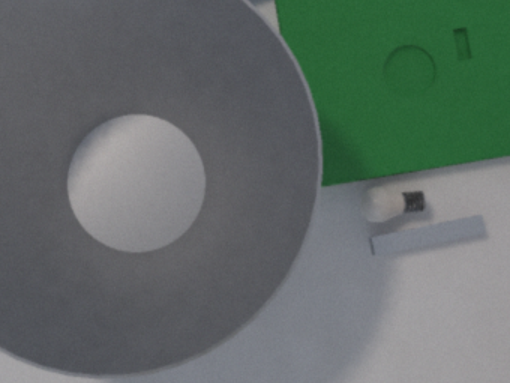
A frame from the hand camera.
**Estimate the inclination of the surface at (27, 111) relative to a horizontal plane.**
60°

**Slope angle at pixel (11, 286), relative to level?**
61°

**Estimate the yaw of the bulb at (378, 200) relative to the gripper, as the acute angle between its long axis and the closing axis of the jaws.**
4°

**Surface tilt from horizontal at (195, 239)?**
60°

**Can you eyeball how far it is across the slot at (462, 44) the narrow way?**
0.9 cm

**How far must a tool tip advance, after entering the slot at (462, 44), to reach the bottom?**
0.5 cm

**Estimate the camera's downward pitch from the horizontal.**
84°

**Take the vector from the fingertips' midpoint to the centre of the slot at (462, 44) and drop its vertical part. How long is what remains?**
23.8 cm

